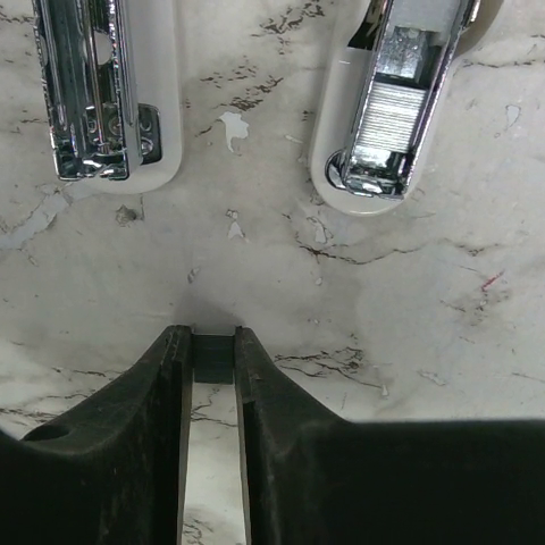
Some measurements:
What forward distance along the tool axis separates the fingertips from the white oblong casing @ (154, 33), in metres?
0.034 m
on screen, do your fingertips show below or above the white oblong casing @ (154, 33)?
below
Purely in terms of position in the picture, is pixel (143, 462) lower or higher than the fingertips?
lower
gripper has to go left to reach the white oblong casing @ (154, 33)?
yes
